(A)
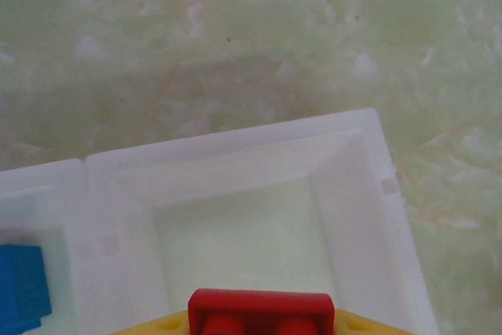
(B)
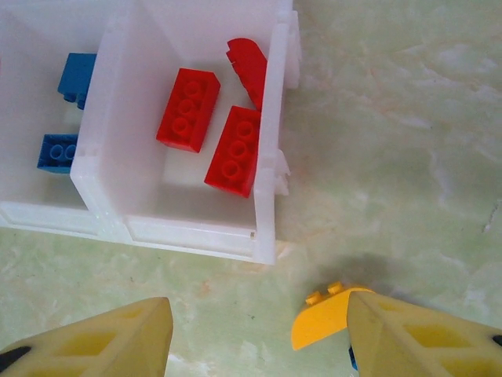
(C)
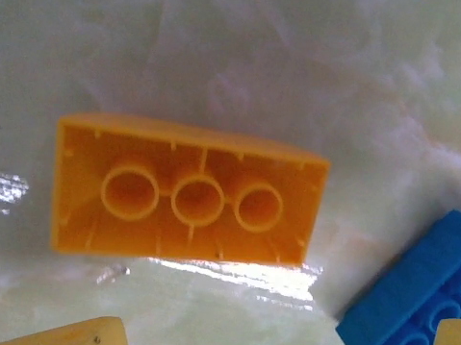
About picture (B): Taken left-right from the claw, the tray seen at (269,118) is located 0.3 inches to the right.
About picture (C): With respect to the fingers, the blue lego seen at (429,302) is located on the right.
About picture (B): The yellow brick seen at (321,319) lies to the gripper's right.
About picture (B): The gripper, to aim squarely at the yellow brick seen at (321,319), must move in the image down.
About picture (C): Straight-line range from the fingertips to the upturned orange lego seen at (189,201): 1.4 inches.
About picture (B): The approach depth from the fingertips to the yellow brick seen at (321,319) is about 2.7 inches.
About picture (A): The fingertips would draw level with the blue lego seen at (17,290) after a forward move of 1.7 inches.
